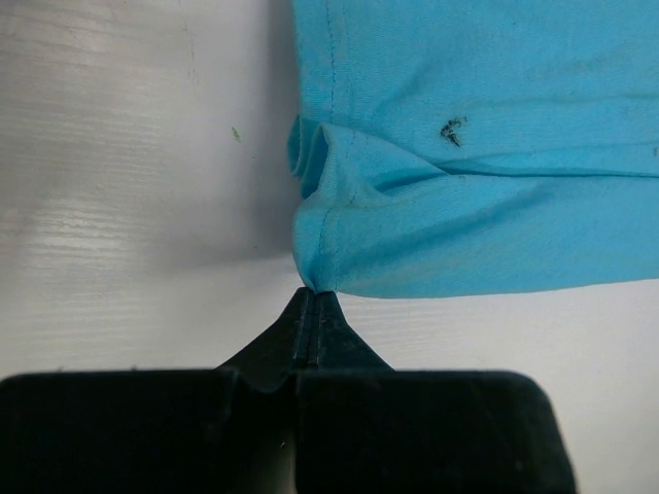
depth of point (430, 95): 6.0 inches.
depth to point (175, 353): 6.9 inches.
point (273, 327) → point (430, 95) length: 4.2 inches.
